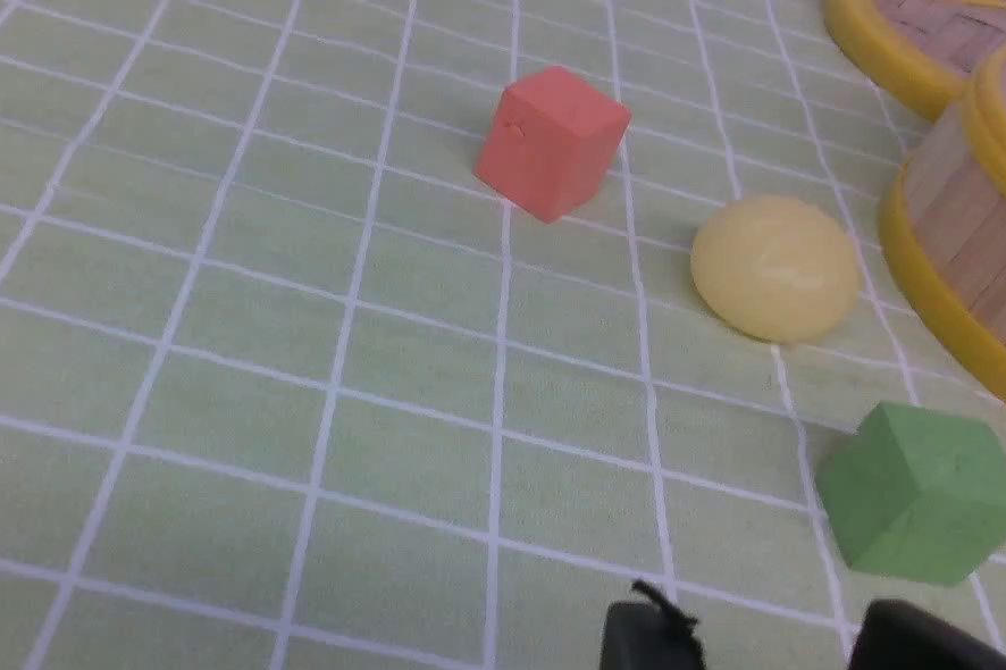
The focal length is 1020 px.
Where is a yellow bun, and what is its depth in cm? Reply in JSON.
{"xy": [773, 257], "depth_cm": 33.0}
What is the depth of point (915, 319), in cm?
38.8
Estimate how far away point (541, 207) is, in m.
0.37
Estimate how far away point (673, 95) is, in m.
0.47
